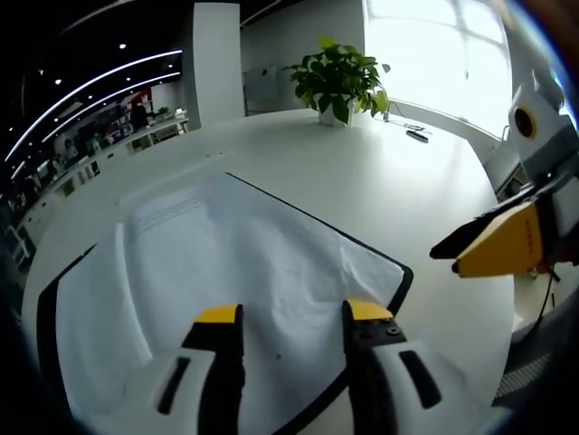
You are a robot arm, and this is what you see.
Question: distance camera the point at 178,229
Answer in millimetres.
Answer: 185 millimetres

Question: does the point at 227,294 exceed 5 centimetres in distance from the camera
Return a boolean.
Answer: True

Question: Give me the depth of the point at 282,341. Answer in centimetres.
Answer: 9.9 centimetres

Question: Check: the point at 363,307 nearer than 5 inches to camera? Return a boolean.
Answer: True

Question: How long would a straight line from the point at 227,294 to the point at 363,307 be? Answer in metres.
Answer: 0.093 metres

